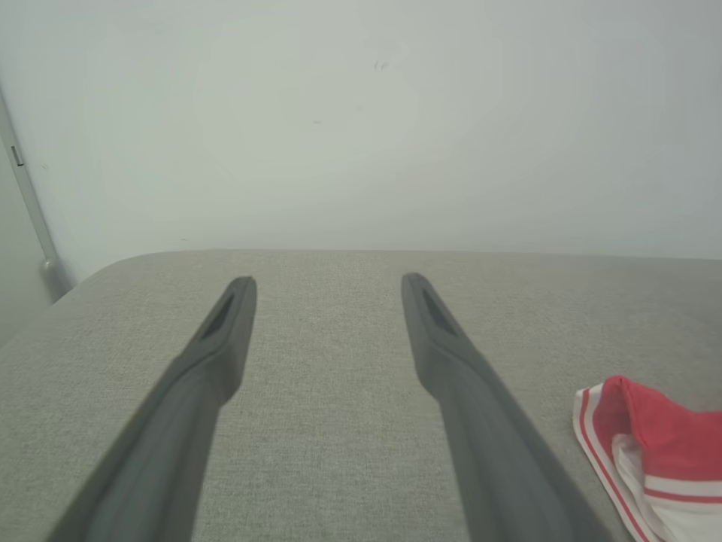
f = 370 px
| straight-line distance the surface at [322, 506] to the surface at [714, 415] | 29.7 centimetres |
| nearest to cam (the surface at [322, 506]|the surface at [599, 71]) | The surface at [322, 506] |
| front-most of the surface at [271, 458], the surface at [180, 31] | The surface at [271, 458] |
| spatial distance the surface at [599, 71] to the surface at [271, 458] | 73.9 centimetres |
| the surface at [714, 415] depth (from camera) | 27.8 centimetres |
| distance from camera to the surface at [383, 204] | 69.9 centimetres |
